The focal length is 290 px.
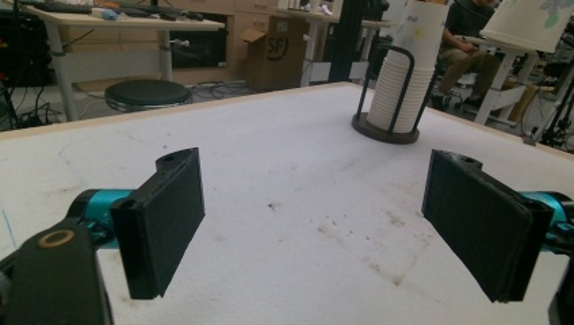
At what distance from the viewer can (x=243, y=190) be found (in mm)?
286

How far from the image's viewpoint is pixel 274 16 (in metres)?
2.59

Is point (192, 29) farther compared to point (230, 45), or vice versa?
point (230, 45)

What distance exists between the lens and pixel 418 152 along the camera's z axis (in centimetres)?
42.3

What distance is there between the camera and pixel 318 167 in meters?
0.35

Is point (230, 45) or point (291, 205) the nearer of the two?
point (291, 205)

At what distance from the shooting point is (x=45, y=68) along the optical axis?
6.811 ft

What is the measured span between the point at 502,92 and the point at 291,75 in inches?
73.50

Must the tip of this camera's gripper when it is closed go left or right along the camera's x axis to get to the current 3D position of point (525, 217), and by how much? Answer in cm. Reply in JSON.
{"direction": "right", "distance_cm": 4.1}

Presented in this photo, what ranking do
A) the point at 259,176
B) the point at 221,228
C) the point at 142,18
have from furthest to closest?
the point at 142,18
the point at 259,176
the point at 221,228

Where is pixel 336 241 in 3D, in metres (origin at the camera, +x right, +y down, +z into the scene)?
(0.040, 0.065, 0.240)

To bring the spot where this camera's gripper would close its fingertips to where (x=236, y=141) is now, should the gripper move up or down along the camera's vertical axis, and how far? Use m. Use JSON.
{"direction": "up", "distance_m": 0.034}

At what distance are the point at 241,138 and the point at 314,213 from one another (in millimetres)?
163

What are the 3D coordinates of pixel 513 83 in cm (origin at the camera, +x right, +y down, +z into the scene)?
(203.9, -71.3, 262.3)

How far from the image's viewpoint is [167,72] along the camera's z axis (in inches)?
75.74

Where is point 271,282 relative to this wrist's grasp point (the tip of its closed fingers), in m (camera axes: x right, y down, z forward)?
(-0.020, 0.073, 0.084)

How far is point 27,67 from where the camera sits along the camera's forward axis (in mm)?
2013

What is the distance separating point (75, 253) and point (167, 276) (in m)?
0.03

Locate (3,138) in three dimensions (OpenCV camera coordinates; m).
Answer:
(-0.309, -0.026, 0.318)

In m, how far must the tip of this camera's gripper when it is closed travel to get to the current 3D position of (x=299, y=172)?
0.22

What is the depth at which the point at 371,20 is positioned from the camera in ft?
9.33

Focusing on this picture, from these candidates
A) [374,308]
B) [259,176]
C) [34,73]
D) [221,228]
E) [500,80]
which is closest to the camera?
[374,308]

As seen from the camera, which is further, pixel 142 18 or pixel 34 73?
pixel 34 73

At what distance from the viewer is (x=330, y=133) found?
1.453 feet

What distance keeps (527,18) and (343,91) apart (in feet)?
1.26

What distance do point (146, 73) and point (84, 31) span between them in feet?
1.47

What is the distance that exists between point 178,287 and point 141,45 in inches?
91.52
